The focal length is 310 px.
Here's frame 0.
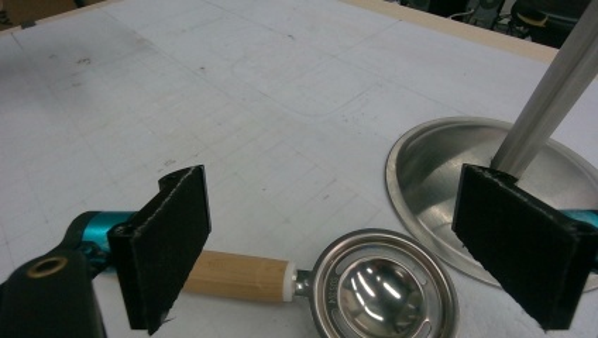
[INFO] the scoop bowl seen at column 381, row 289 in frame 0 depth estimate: 154 mm.
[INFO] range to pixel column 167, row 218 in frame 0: 72 mm.
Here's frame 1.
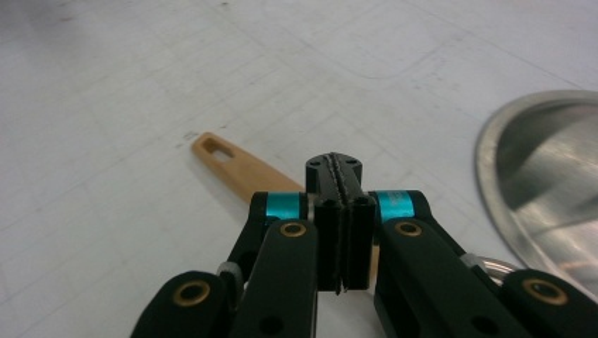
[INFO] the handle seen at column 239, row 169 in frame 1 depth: 171 mm.
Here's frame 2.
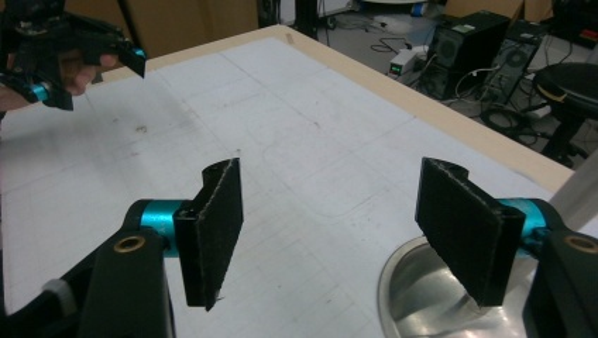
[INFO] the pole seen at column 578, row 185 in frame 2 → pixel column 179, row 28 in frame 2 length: 1945 mm.
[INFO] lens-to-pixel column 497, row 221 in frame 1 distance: 150 mm.
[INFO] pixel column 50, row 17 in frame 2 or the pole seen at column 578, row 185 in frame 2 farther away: Pixel column 50, row 17 in frame 2.
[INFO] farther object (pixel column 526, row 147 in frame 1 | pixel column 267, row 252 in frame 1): Pixel column 526, row 147 in frame 1.
